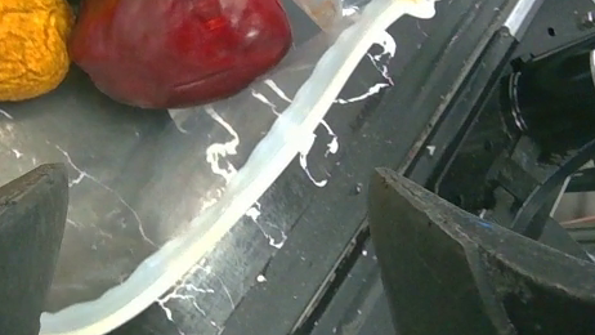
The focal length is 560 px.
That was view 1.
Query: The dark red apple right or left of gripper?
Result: left
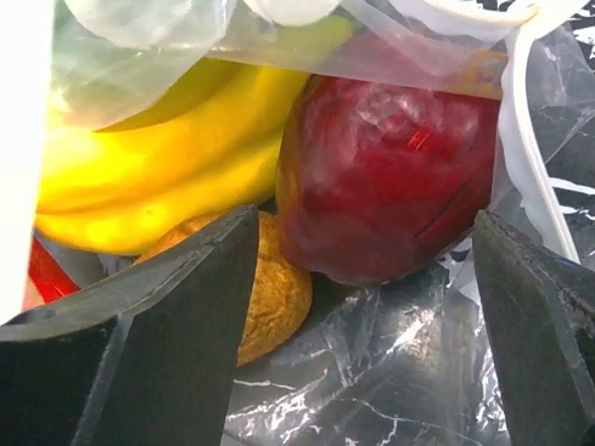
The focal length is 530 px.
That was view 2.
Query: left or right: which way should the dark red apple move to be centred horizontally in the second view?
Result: left
